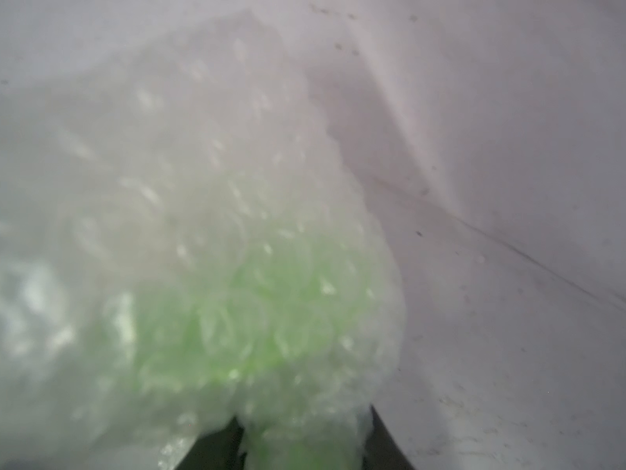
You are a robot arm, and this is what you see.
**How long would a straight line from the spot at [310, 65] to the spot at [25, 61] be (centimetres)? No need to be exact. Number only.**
11

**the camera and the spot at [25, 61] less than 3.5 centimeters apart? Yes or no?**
No

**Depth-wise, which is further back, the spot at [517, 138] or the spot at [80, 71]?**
spot at [517, 138]

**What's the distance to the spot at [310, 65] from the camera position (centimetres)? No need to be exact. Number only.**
10

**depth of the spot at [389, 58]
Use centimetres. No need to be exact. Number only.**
11

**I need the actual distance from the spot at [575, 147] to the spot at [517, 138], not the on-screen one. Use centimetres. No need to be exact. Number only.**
3

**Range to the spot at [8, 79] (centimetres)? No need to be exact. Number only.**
9

